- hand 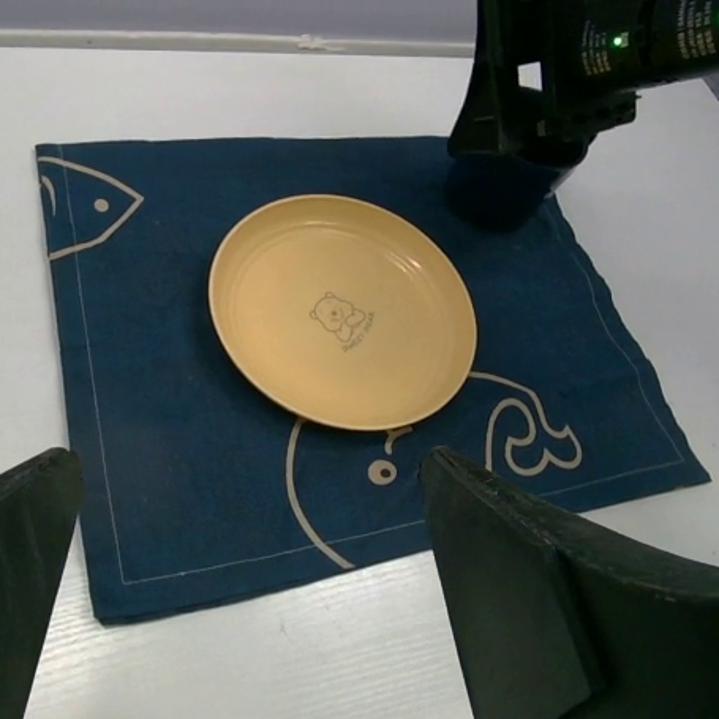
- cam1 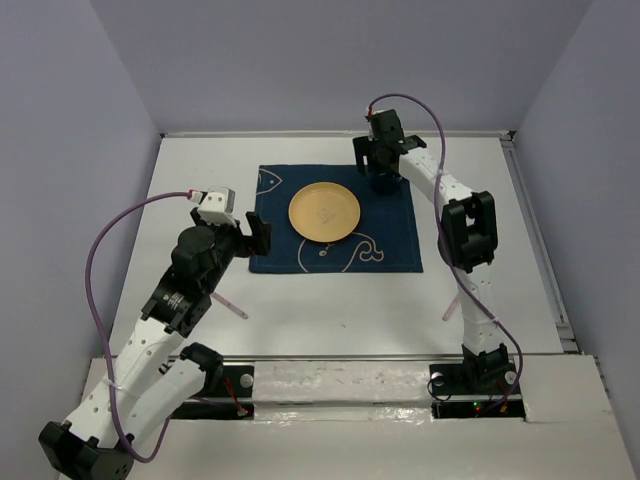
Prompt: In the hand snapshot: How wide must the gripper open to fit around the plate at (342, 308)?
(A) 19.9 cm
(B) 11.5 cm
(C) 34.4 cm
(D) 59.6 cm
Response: (A)

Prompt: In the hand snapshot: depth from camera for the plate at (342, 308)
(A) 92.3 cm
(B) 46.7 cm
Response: (B)

